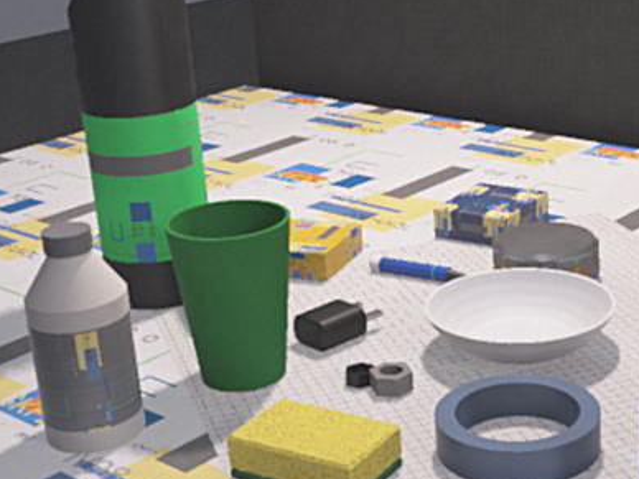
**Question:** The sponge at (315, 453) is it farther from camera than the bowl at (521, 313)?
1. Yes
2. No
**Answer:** 2.

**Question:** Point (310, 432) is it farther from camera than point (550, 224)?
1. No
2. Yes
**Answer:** 1.

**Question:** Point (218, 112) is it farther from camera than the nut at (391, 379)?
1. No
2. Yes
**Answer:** 2.

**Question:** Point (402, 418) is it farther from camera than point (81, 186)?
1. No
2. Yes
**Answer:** 1.

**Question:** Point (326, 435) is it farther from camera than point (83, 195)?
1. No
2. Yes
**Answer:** 1.

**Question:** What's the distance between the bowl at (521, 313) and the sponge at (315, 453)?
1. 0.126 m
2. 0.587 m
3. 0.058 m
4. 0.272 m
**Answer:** 4.

